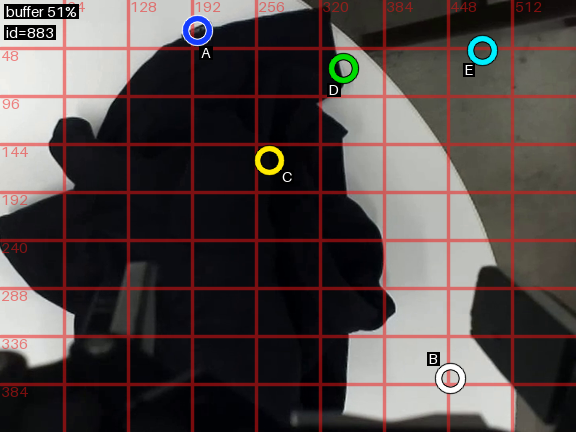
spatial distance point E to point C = 107.6 cm
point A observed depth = 41.2 cm
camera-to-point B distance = 48.0 cm
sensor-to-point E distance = 134.0 cm
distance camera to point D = 42.7 cm
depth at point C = 40.5 cm
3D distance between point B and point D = 25.4 cm
